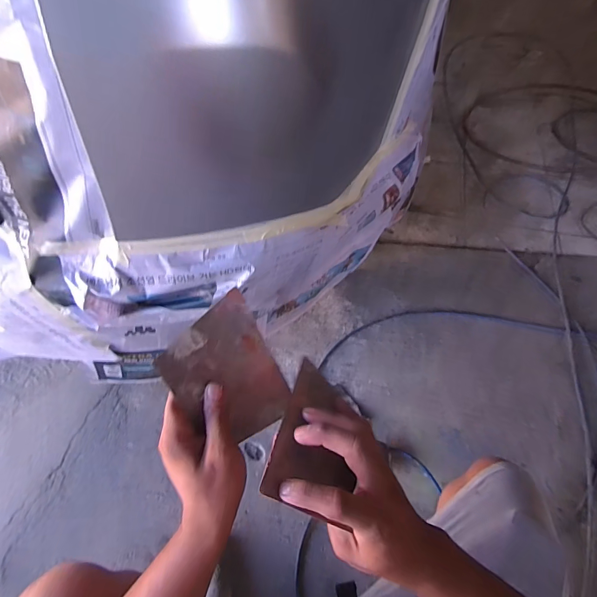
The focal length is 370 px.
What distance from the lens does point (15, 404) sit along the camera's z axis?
1026 mm

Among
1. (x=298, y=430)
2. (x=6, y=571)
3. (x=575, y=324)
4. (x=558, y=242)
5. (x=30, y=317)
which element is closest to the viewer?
(x=298, y=430)

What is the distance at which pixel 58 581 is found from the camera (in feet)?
1.218

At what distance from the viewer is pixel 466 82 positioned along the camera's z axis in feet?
6.121

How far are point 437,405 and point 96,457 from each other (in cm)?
86.9

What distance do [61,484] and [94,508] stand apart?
10.8 cm

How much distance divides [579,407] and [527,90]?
1.615 m

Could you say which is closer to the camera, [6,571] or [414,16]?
[414,16]

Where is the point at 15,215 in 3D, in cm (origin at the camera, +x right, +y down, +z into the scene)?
(-33.3, -9.7, 43.3)

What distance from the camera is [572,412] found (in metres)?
0.947

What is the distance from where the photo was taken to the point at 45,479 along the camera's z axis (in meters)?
0.869

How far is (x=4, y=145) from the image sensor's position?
0.367 metres

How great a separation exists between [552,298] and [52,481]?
4.709 ft

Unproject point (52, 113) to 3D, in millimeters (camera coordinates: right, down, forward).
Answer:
(-226, -170, 338)

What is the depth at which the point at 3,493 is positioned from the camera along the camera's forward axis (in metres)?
0.869

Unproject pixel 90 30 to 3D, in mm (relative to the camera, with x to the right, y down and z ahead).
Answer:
(-156, -200, 276)

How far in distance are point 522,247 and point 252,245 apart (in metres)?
1.127

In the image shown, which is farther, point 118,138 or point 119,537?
point 119,537

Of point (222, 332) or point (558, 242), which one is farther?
point (558, 242)

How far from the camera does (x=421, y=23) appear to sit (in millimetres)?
599

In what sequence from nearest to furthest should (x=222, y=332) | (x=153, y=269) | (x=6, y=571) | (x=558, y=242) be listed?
(x=222, y=332)
(x=153, y=269)
(x=6, y=571)
(x=558, y=242)

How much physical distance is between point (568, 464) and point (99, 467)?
3.690 feet

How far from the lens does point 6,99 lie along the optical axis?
341 mm
